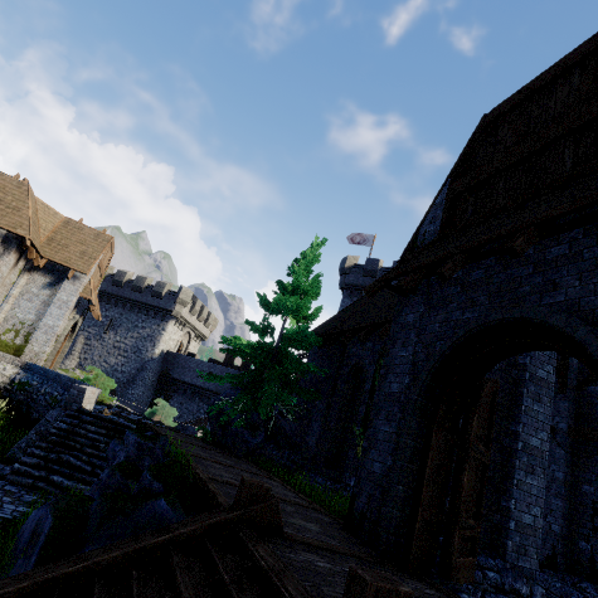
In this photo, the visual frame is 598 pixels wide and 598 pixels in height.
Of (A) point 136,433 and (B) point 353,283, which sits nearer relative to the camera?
(A) point 136,433

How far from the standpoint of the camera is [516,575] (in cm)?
782

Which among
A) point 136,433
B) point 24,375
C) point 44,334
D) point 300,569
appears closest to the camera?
point 300,569

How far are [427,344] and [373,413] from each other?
1834mm

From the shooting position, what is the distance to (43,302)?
21.9 metres

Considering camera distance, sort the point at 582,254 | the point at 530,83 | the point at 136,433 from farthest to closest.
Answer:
the point at 136,433 > the point at 530,83 > the point at 582,254

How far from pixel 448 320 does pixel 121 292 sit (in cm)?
4343

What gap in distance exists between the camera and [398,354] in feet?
27.4

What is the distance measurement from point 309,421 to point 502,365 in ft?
33.7

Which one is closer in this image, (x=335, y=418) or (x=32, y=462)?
(x=32, y=462)

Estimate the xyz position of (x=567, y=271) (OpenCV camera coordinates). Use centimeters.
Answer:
(370, -39, 561)

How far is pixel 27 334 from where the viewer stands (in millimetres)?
21355

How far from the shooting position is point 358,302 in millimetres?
20473

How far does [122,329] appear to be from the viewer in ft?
143

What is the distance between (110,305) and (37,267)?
23.7m

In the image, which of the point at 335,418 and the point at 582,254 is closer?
the point at 582,254

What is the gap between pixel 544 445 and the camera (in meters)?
8.80

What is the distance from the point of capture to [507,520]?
8190mm

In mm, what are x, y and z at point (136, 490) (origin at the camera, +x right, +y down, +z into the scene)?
(-2557, 3006, 6452)

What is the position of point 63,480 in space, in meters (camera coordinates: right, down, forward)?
(-6.35, 4.88, 11.01)

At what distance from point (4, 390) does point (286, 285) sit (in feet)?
45.7

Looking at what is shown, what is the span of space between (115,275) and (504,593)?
45244 millimetres

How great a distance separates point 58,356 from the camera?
84.2 ft
